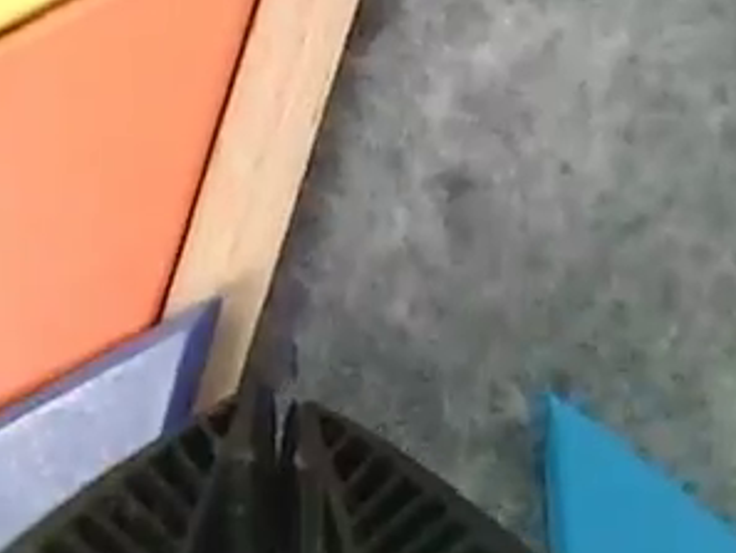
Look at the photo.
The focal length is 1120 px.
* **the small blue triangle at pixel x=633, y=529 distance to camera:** 13.9 centimetres
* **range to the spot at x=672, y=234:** 13.9 centimetres
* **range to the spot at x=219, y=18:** 11.8 centimetres
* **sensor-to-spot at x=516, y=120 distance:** 13.3 centimetres
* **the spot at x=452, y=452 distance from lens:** 14.1 centimetres
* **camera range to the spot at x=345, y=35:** 12.1 centimetres
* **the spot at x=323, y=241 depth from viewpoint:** 13.4 centimetres
